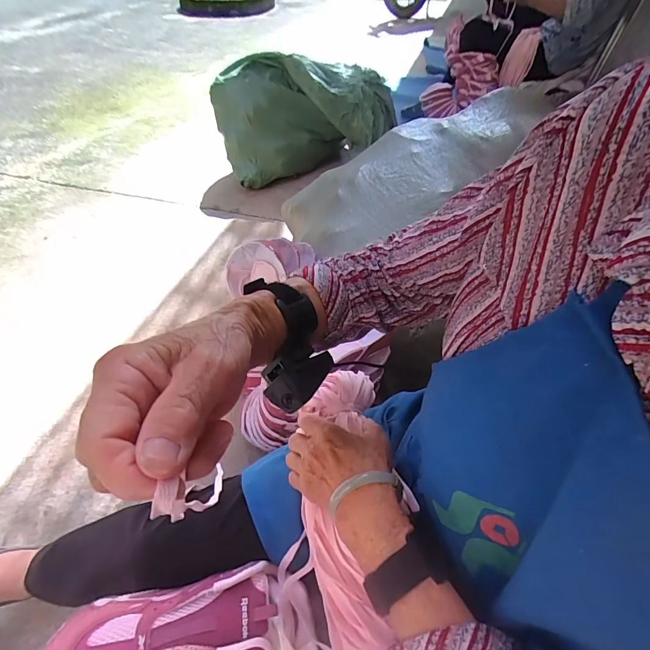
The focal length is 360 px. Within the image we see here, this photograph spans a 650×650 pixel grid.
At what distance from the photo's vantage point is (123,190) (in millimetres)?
1664

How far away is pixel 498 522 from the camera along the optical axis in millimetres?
256

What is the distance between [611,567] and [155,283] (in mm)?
1555

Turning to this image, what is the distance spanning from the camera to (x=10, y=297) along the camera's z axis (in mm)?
1149

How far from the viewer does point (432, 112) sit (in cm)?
192.5

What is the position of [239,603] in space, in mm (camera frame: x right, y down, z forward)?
(-81, 264, 346)

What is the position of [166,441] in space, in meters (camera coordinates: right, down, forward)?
(-0.065, 0.048, 0.151)

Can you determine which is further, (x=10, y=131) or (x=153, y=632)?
(x=10, y=131)

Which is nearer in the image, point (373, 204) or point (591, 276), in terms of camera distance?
point (591, 276)

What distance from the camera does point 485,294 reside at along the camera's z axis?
0.269 meters

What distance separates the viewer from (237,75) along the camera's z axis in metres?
1.365

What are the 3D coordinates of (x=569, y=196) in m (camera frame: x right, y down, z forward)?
(0.142, -0.074, 0.211)

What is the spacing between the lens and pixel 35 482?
30.35 inches

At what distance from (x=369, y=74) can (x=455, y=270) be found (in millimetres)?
1593

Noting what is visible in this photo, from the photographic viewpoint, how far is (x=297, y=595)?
1.235 feet

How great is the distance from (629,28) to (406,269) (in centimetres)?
172.1

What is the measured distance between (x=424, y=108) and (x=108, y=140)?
166.1 cm

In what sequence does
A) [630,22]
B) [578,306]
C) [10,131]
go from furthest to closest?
[10,131]
[630,22]
[578,306]

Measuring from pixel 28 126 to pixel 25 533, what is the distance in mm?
2323

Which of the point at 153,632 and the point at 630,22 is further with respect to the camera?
the point at 630,22

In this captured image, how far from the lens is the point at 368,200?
2.760 feet

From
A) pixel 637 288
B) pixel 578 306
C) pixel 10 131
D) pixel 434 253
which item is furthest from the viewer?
pixel 10 131

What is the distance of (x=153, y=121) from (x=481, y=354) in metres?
2.464
